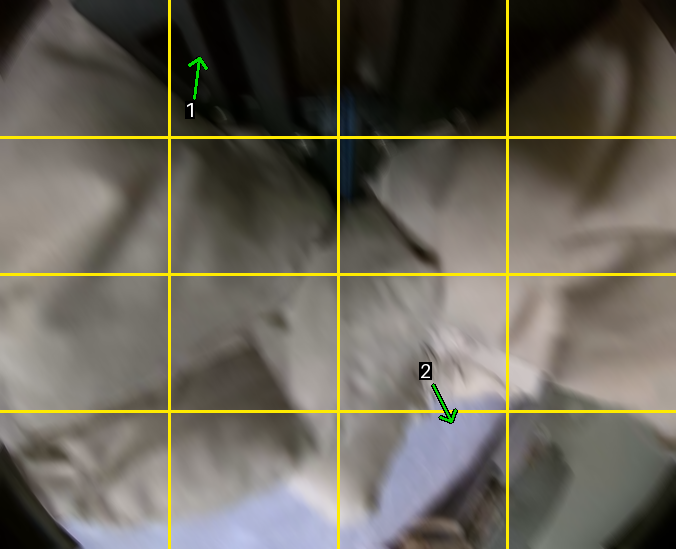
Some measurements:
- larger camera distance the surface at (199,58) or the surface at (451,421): the surface at (451,421)
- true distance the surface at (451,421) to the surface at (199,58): 35 cm
